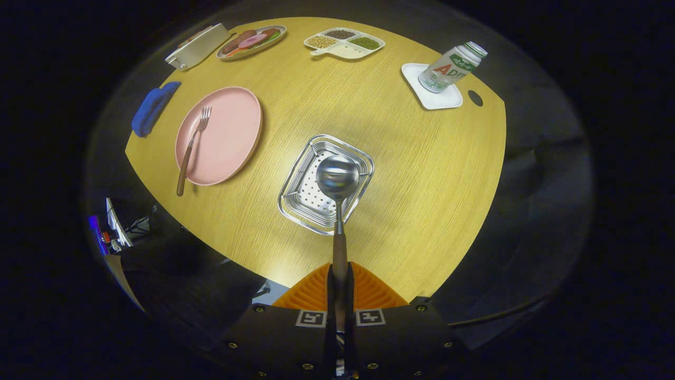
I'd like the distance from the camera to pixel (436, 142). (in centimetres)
About 27.9 cm.
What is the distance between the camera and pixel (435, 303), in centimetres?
Approximately 29.0 cm.
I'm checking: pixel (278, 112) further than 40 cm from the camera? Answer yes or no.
No
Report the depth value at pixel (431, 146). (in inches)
Close to 11.0 in.
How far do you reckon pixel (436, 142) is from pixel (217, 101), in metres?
I get 0.441 m.
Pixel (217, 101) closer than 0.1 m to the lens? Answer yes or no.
No
